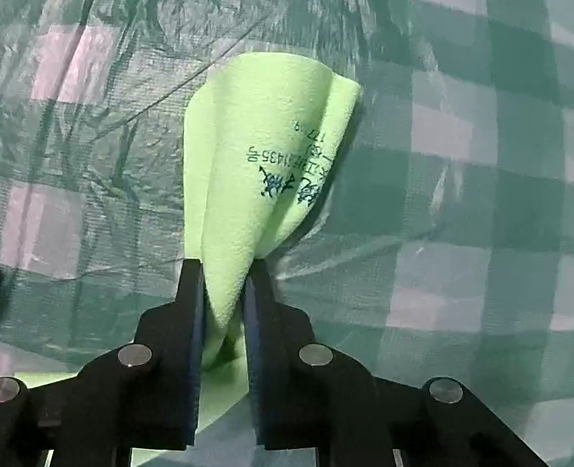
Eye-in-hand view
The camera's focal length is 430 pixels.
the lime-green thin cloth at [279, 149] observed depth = 116 millimetres
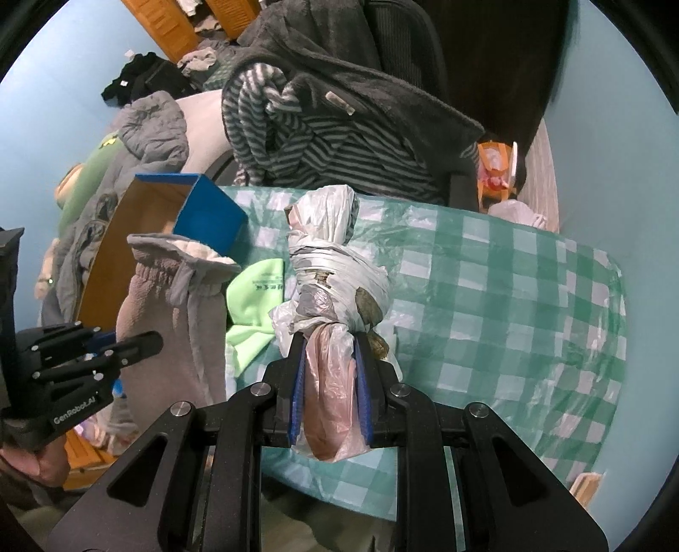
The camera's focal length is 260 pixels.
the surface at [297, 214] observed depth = 142 millimetres
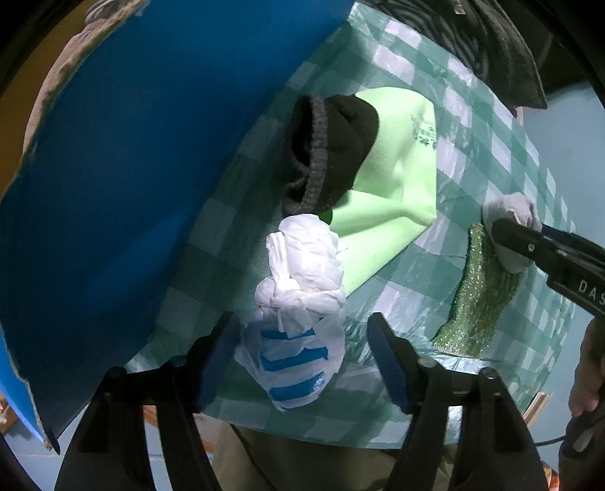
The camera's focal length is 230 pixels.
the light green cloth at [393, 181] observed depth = 118 millimetres
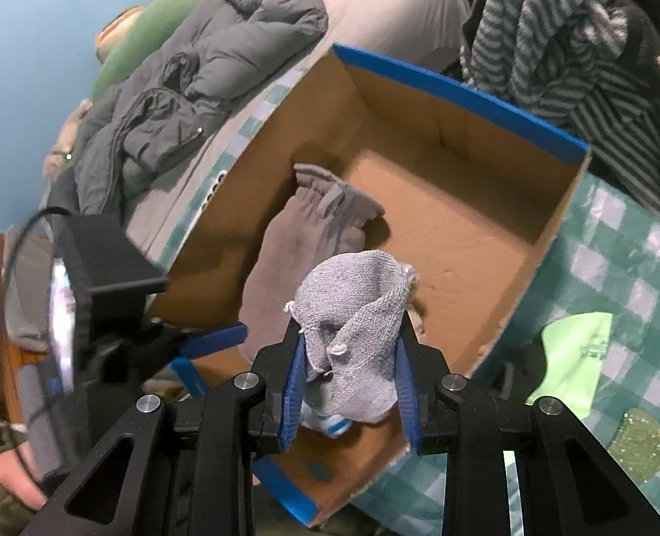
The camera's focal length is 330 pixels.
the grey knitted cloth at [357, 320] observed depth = 102 millimetres
